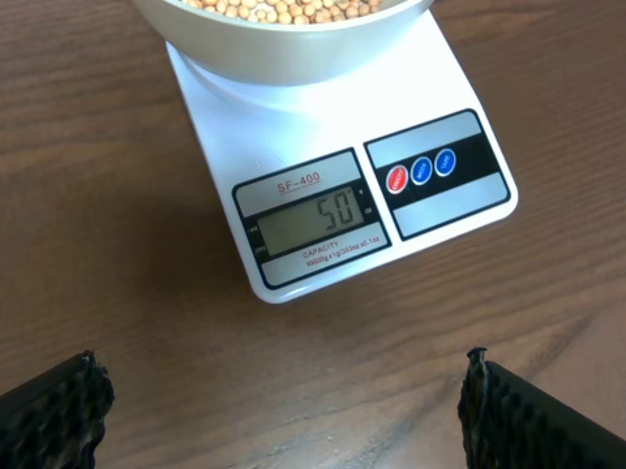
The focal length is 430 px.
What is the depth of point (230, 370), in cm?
21.0
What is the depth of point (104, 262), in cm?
22.0
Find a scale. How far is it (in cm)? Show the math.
Position in the image: (359, 170)
Edge pixels: (213, 178), (469, 85)
Size in the image = √((469 - 213)² + (178 - 85)²) = 272 px
True size ≈ 15.0 cm
Distance from the camera = focal length × true size / size in the image = 430 × 15.0 / 272 = 23.7 cm
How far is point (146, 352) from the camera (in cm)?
21.0
